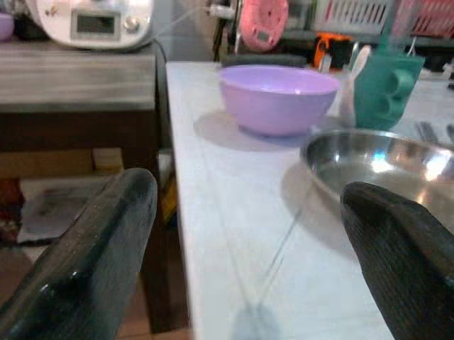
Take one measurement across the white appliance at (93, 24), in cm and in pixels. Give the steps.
Physical size: about 26.2 cm
Edge pixels: (42, 24), (150, 24)
Size in pixels = 150 - 42 = 108 px
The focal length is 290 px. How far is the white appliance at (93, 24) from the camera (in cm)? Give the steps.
Depth = focal length * physical size / size in pixels = 290 * 26.2 / 108 = 70.4 cm
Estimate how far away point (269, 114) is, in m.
0.304
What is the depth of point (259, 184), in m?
0.254
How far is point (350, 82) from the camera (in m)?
0.376
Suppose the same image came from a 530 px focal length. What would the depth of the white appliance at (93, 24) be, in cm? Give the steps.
Depth = focal length * physical size / size in pixels = 530 * 26.2 / 108 = 128.6 cm
